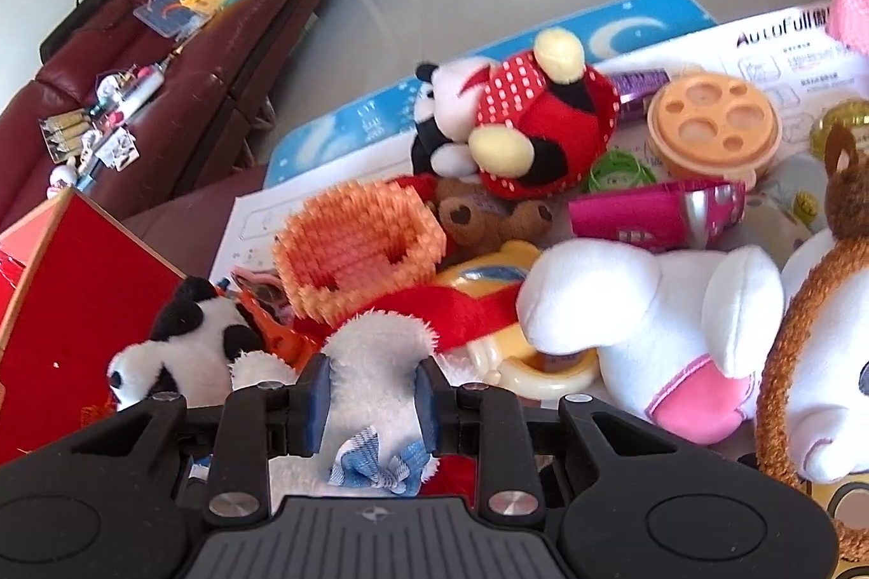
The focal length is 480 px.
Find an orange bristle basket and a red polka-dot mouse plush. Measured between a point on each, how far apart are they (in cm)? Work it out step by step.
Orange bristle basket: at (356, 243), depth ≈ 28.9 cm
Red polka-dot mouse plush: at (547, 108), depth ≈ 30.8 cm
Gap across the image ≈ 16.2 cm
Depth gap = 30.8 - 28.9 = 1.9 cm
Straight-line distance = √(gap across the image² + depth gap²) = √(16.2² + 1.9²) = 16.3 cm
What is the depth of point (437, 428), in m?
0.090
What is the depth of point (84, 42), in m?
1.705
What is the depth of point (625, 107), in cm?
33.4
